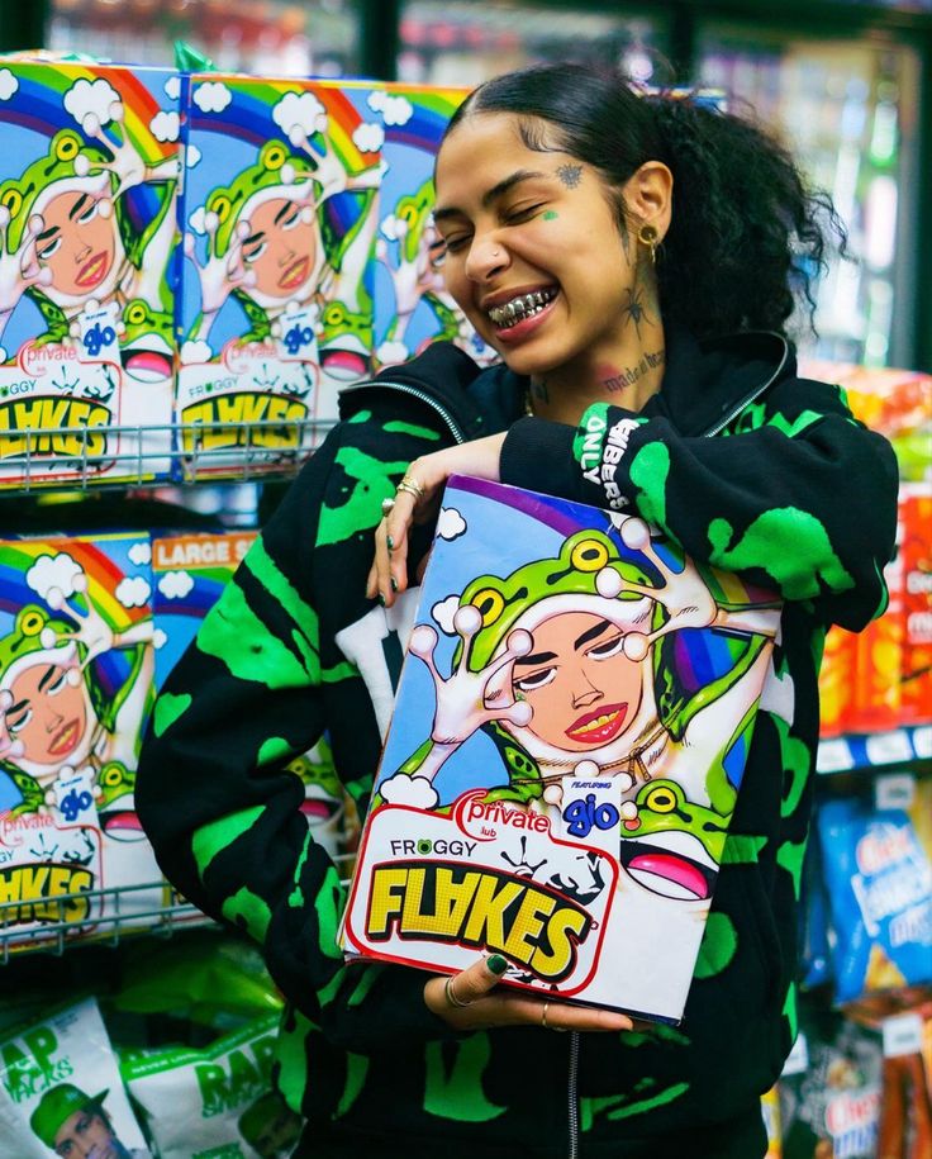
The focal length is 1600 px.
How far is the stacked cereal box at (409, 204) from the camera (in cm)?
177.4
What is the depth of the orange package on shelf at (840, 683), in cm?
224.8
